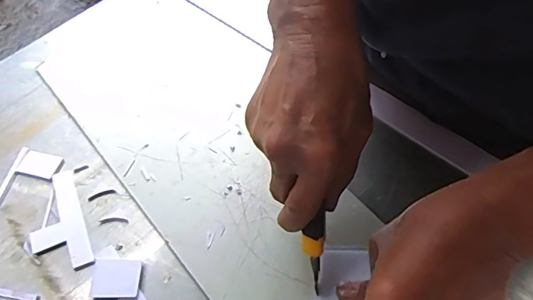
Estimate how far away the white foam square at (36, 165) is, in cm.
41.4
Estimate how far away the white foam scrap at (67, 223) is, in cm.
38.1
